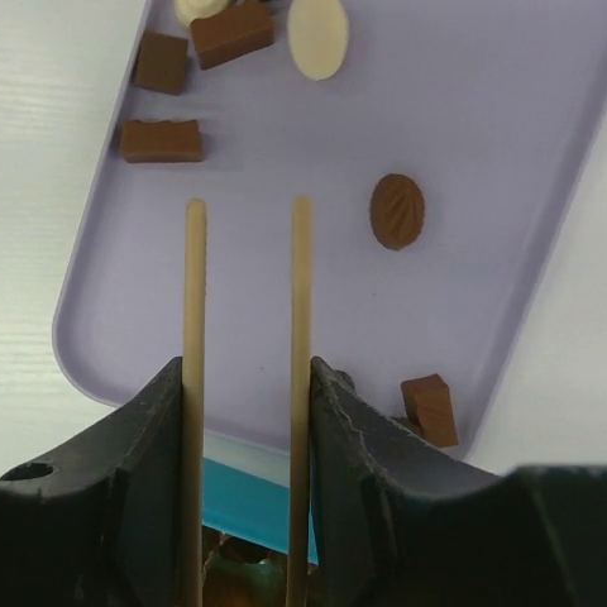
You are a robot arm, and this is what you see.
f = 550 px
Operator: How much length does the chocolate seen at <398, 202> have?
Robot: Approx. 3.5 cm.
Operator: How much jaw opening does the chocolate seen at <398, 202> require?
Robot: Approx. 2.5 cm.
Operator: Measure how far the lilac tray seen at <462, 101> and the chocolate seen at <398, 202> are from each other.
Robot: Approx. 6.2 cm.
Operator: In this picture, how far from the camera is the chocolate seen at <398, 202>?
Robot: Approx. 25.8 cm.
